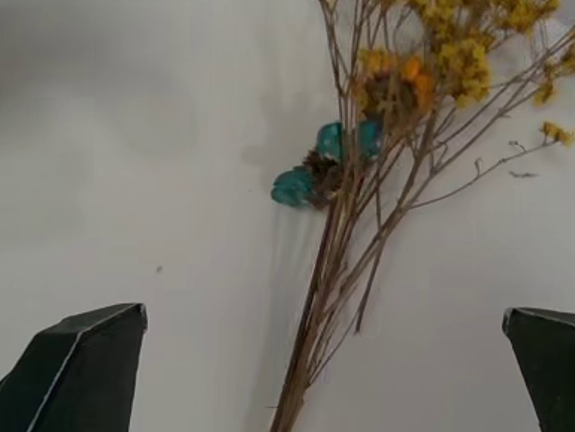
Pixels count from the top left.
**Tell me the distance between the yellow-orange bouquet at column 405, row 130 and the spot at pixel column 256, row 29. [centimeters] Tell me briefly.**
Roughly 8.9 cm.

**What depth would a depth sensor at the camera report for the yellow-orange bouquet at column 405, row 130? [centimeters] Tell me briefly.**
Roughly 26.7 cm.

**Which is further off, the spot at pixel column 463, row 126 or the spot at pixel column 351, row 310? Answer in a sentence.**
The spot at pixel column 463, row 126, it's more distant.

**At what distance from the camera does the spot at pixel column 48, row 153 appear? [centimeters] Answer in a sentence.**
The spot at pixel column 48, row 153 sits about 24.2 cm away.

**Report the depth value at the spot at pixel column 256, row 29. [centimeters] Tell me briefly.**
About 29.1 cm from the camera.

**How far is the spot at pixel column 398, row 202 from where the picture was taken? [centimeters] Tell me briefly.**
Approximately 28.1 cm.

